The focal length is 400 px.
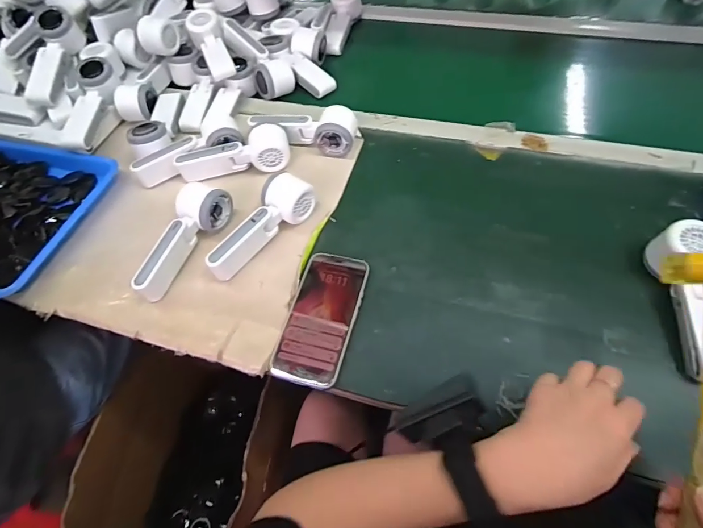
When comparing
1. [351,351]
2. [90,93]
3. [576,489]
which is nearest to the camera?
[576,489]

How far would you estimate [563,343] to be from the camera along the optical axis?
43.7cm

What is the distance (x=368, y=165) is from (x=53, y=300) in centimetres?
46.5

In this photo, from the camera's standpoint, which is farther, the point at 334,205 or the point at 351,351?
the point at 334,205

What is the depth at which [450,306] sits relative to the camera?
472 mm

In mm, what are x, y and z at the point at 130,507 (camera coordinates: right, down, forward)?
(-463, 510, 845)

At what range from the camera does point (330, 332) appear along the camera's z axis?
1.487 feet

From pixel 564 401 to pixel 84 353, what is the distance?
692 mm

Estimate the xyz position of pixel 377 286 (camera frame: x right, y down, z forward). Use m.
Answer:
(0.032, 0.027, 0.493)

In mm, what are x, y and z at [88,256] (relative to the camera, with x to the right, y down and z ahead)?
(-369, -11, 560)

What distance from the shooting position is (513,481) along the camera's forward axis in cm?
27.3

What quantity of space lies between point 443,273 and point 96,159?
1.860ft

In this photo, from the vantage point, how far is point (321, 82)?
70.5cm

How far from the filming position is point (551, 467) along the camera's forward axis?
273mm

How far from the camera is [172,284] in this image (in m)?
0.517

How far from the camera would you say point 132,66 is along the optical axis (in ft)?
2.439

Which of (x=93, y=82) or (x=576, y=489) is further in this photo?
(x=93, y=82)

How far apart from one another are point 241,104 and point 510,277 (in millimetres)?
524

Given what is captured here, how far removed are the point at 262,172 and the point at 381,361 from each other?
34.0 cm

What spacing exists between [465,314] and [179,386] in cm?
72.8

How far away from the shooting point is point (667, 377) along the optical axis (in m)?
0.408

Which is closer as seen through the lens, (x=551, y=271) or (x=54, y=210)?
(x=551, y=271)

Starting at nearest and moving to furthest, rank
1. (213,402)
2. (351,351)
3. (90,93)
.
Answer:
(351,351) → (90,93) → (213,402)
